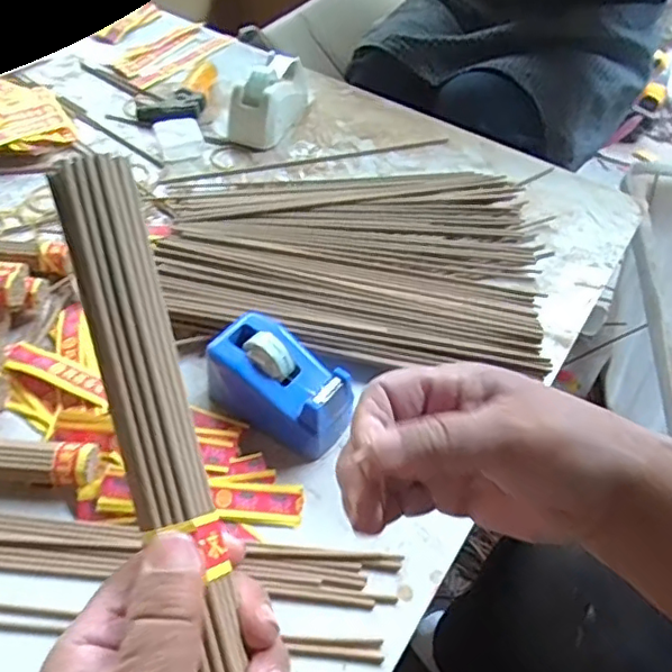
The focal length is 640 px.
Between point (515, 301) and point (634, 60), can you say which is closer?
point (515, 301)

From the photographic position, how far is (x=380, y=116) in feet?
2.453

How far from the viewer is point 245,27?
87.8 centimetres

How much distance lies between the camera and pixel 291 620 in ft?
1.203

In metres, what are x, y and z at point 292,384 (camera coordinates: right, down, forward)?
(-0.029, 0.033, 0.431)

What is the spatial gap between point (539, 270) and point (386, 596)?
0.329 m

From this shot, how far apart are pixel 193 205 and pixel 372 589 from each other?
376 millimetres

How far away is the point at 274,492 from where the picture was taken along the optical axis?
1.361 feet

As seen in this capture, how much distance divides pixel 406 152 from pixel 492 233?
160 mm

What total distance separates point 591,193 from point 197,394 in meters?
0.456

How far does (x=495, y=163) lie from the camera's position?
2.278 feet

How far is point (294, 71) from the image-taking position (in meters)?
0.717

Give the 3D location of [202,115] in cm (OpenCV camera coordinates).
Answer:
(-14.6, -24.3, 70.6)

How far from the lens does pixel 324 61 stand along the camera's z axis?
3.155 ft

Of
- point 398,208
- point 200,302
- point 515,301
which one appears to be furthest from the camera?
point 398,208

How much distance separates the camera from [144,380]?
219mm

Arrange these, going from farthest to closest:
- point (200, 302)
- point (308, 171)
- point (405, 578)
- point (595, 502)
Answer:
point (308, 171) > point (200, 302) > point (405, 578) > point (595, 502)

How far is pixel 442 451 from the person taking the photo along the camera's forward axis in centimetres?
23.2

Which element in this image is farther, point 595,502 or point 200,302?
point 200,302

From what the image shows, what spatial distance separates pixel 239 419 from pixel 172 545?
0.825ft

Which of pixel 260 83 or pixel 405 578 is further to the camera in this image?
pixel 260 83

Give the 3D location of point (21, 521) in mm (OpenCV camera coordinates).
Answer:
(-191, 113, 392)

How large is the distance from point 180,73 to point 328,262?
1.189ft
